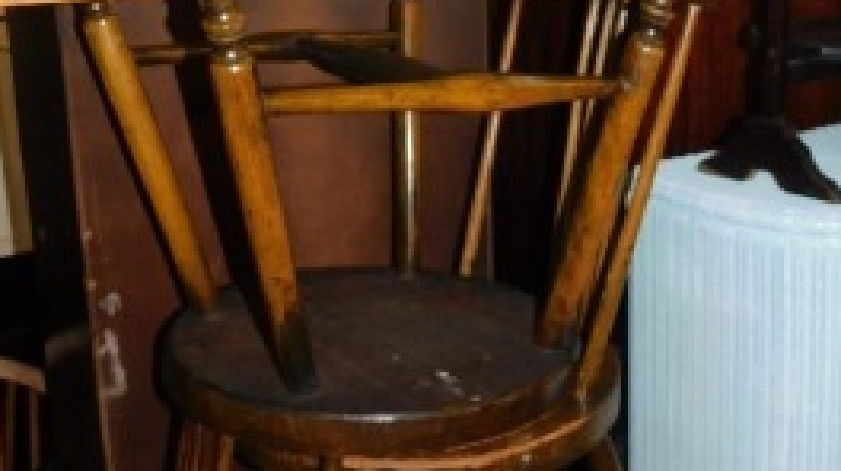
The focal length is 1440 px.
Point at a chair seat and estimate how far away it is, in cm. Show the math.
Location: (380, 370)
Edges: (164, 367), (616, 370)
Apparent size = √((616 − 164)² + (370 − 367)²) = 452 px
Real size ≈ 36.1 cm
Depth = focal length × real size ÷ apparent size = 1440 × 36.1 ÷ 452 = 115.0 cm
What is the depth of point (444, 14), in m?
1.53
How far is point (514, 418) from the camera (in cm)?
111.4
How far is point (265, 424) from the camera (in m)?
1.08
